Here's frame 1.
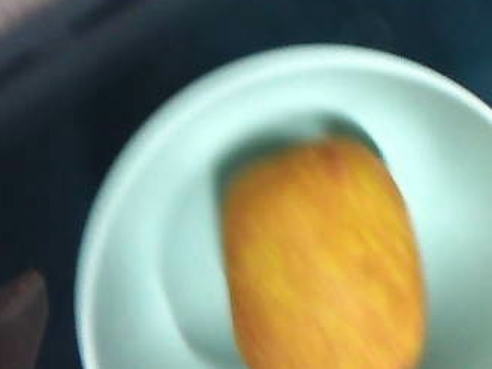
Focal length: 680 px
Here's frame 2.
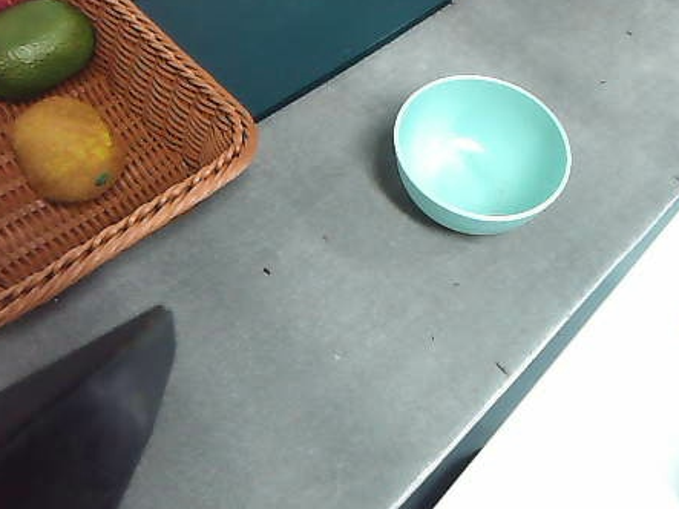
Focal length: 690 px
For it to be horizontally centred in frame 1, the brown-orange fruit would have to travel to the left.
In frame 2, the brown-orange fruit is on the left.
